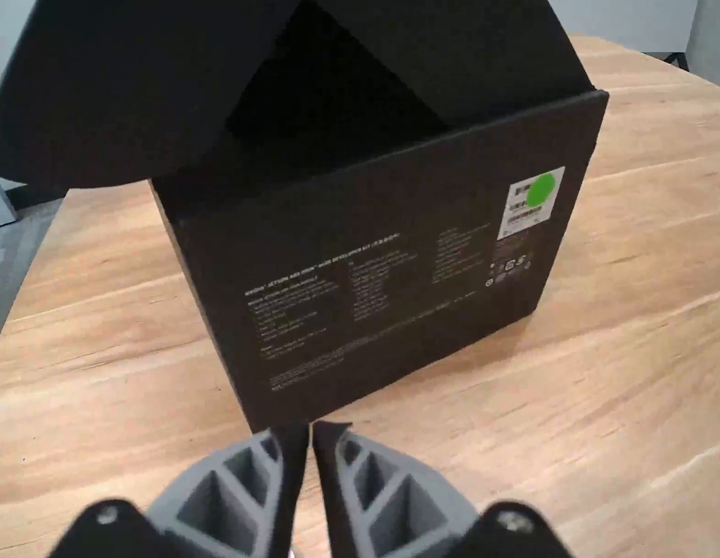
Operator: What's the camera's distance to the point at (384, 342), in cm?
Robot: 23.9 cm
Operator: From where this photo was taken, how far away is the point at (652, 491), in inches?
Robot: 8.7 in
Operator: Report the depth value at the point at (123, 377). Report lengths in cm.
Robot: 27.9 cm
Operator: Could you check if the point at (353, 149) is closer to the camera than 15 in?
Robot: yes
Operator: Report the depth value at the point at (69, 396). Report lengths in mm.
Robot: 266 mm
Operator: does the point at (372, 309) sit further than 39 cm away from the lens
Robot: no
